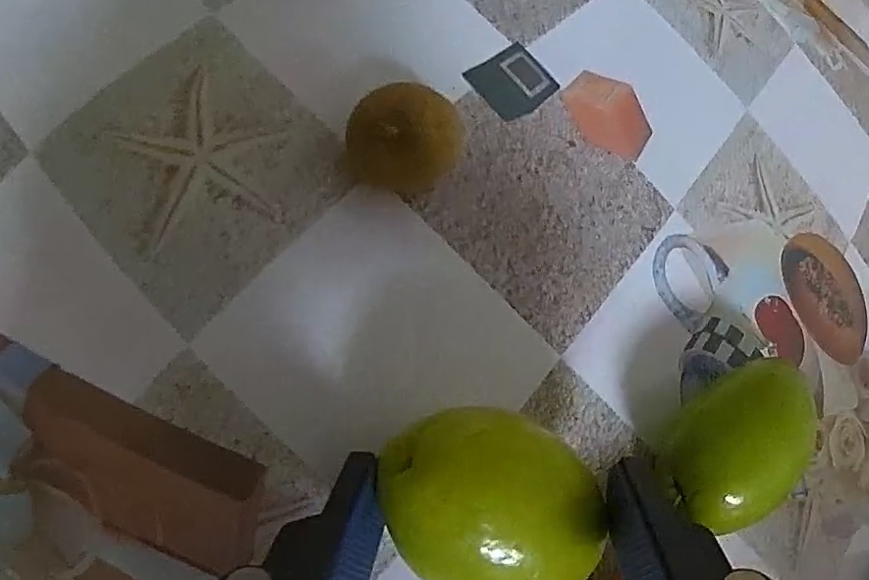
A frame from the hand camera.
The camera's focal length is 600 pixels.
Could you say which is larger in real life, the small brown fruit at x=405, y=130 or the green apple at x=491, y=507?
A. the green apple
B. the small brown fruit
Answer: A. the green apple
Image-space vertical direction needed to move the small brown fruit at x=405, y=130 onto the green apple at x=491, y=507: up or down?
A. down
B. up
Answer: A. down
